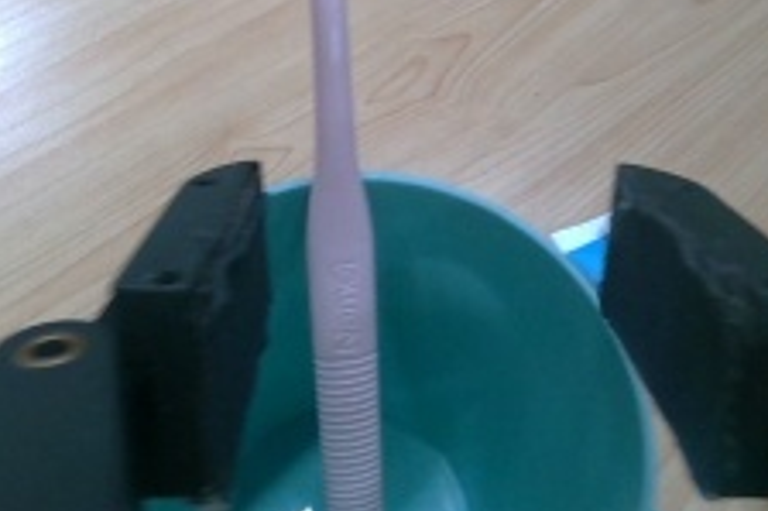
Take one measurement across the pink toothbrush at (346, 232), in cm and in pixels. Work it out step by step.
True size ≈ 1.1 cm
Edges: (310, 234), (371, 231)
Size in pixels = √((371 − 310)² + (234 − 231)²) = 61 px
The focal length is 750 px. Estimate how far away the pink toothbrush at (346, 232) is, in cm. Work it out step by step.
Distance = focal length × true size / size in pixels = 750 × 1.1 / 61 = 13.5 cm
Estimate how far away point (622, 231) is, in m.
0.105
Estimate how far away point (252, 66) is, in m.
0.291
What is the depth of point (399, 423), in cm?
20.7
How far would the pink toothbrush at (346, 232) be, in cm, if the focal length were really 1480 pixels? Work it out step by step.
Distance = focal length × true size / size in pixels = 1480 × 1.1 / 61 = 26.7 cm
